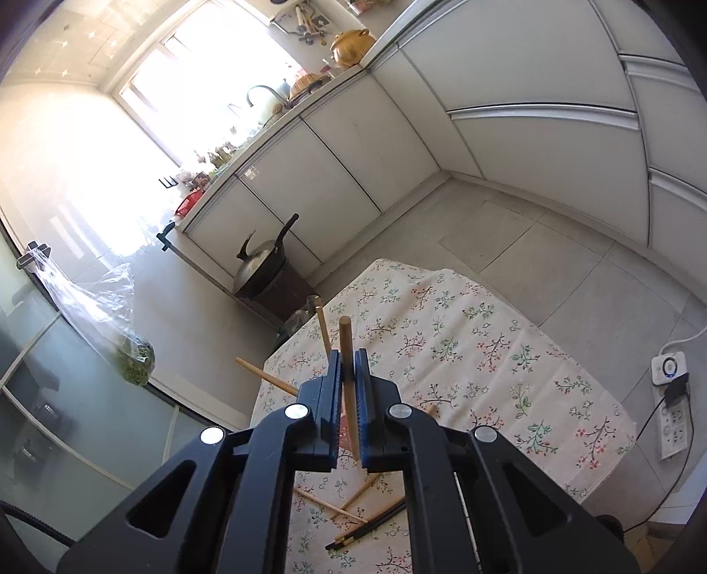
Please report the distance between the lens and the stand seen at 289,292. Roughly 117.6 centimeters
How far off is the spot at 172,125 from whoever took this picture? Roughly 139.0 centimeters
Let me know whether the wooden chopstick seen at 347,349 is farther from the camera than 7 centimeters. Yes
Which of the spot at 252,168 and the spot at 531,207 is the camera farther from? The spot at 252,168
Next: the spot at 327,178 or the spot at 512,416, which is closer to the camera? The spot at 512,416
depth of the spot at 221,230 Roughly 122.4 centimeters
Depth reading at the spot at 317,185? Roughly 122.1 centimeters
